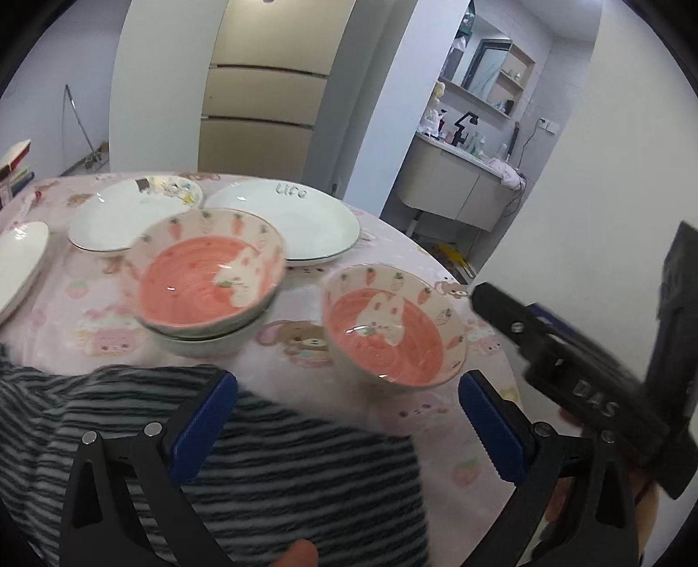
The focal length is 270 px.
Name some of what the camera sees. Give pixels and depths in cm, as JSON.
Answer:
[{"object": "striped cloth", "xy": [244, 471], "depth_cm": 11.4}]

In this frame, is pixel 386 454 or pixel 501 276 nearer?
pixel 386 454

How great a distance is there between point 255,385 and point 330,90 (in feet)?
5.557

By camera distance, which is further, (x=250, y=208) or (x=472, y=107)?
(x=472, y=107)

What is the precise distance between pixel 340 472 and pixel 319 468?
12mm

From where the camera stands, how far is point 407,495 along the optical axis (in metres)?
0.129

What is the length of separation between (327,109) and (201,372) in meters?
1.704

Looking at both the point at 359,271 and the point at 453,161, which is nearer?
the point at 359,271

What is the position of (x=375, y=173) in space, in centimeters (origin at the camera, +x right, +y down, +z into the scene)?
(13.8, -62.4, 128.7)

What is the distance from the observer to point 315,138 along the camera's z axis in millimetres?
1497

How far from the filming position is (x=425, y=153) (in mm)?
1244

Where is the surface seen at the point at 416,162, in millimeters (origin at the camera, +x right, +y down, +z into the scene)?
(372, -722, 1307)

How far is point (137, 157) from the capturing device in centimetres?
123.2

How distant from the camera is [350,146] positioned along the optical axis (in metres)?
1.347

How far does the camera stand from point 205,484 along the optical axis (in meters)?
0.099

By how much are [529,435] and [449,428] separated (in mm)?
163

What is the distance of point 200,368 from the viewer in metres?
0.148

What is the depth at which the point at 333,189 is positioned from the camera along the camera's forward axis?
161.7cm
